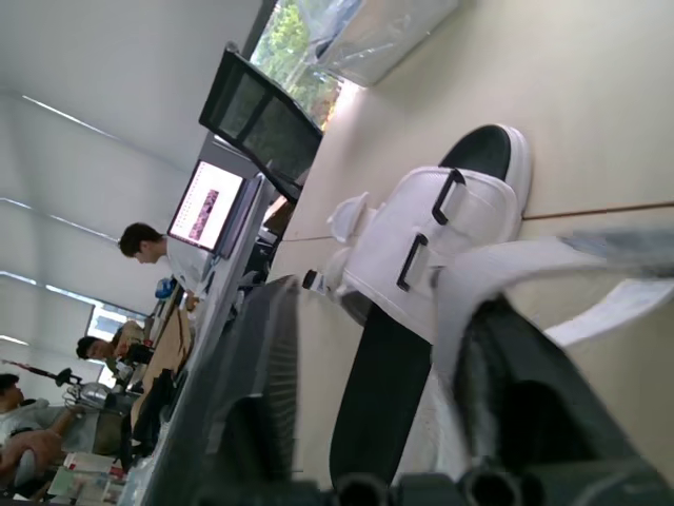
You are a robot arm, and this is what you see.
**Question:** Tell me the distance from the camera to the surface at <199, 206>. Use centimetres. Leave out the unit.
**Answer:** 134.9

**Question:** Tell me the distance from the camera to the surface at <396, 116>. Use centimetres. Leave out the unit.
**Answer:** 49.1

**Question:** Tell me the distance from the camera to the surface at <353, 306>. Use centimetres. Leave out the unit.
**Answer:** 29.8

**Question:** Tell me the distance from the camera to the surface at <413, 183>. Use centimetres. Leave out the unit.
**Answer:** 28.5

